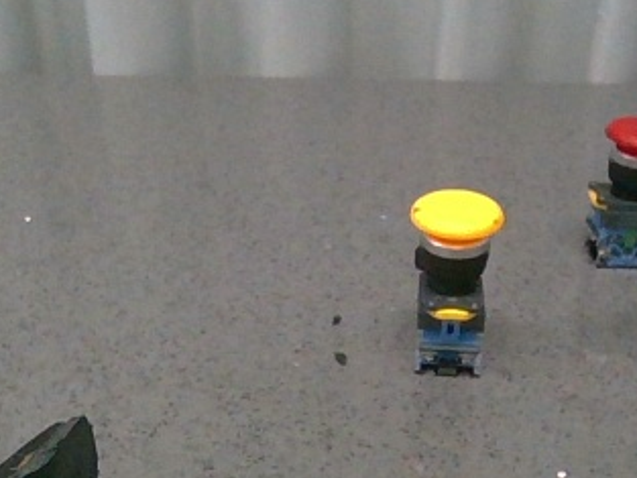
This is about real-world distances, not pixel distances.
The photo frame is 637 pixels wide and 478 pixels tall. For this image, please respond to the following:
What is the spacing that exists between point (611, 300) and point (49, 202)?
0.345 m

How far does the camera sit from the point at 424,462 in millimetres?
308

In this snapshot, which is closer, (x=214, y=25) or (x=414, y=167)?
(x=414, y=167)

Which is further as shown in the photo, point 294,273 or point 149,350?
point 294,273

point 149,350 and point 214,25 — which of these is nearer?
point 149,350

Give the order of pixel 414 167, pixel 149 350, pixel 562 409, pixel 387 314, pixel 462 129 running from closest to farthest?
pixel 562 409 < pixel 149 350 < pixel 387 314 < pixel 414 167 < pixel 462 129

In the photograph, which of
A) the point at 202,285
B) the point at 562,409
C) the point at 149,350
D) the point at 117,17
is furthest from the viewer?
the point at 117,17

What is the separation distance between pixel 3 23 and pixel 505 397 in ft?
2.028

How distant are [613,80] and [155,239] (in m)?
0.476

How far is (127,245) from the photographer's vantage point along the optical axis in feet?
1.536

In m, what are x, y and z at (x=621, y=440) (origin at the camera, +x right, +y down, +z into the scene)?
(0.121, 0.080, 0.316)

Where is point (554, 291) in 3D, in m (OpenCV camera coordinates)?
(0.123, 0.028, 0.418)

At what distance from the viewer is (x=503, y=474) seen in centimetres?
30.0

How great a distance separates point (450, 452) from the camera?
31.2 centimetres

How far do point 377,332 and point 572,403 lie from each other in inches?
3.79

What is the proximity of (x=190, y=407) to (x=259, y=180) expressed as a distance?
23.9cm

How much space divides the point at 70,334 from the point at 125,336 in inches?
1.05

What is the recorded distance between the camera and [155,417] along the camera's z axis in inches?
13.13

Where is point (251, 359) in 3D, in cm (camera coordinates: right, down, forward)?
(-3.0, 5.5, 36.9)

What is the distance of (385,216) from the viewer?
0.499 m

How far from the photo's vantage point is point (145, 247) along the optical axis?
0.468 meters

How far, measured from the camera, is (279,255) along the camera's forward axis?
45.6cm

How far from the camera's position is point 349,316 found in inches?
15.71
